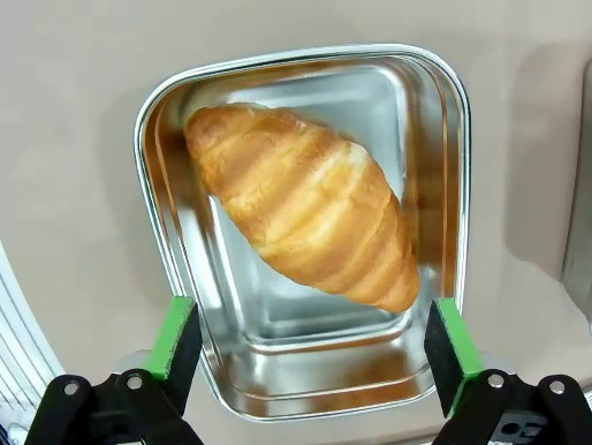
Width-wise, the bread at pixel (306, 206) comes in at 6.6 cm.
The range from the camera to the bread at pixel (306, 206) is 16.9 cm.
